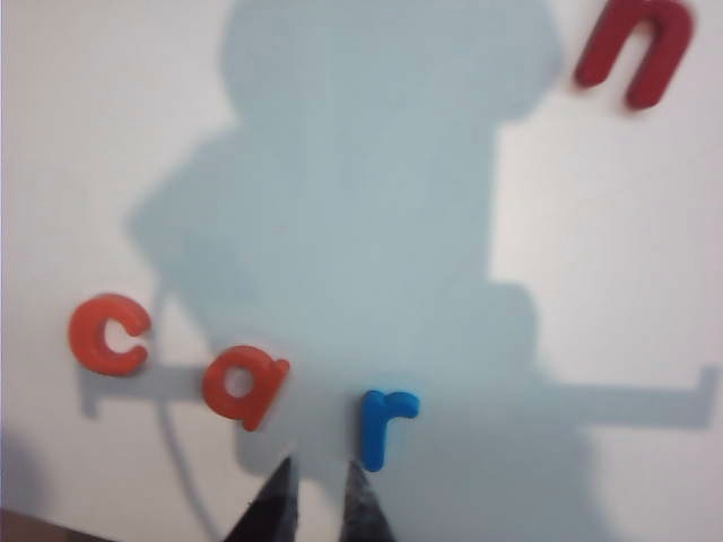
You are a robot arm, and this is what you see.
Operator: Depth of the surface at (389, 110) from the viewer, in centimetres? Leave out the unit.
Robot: 13.1
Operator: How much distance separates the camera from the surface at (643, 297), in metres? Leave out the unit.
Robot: 0.137
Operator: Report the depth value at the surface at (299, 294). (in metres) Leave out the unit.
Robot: 0.145
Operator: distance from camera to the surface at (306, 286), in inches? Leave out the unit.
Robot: 5.7
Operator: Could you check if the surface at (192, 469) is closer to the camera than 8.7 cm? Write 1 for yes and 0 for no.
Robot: 0
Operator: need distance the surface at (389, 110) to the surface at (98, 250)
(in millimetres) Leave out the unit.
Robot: 91
